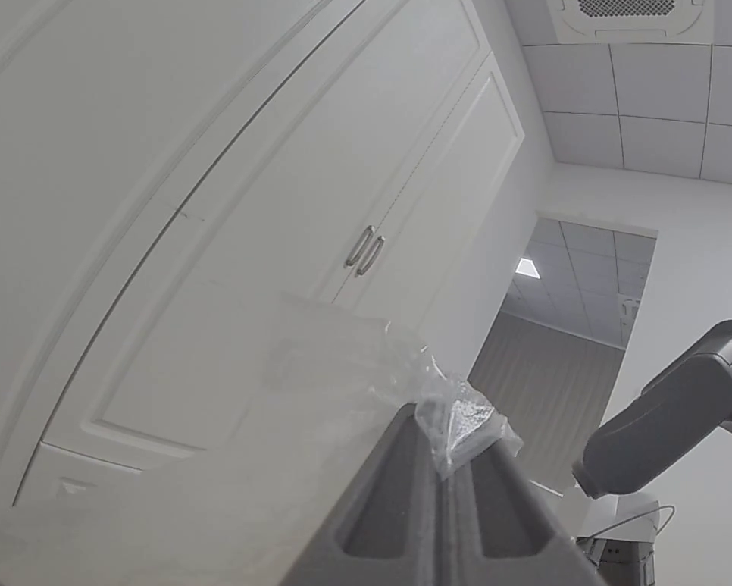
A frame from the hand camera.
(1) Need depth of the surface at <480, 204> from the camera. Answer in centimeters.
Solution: about 119.7 centimeters
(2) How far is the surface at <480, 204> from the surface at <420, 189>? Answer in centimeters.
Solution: about 31.5 centimeters
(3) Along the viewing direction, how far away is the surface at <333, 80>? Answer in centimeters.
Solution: about 69.6 centimeters
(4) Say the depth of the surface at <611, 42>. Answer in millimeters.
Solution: about 1597 millimeters
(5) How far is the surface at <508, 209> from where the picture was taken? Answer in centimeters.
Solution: about 257.0 centimeters
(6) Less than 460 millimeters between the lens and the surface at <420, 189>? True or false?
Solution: false
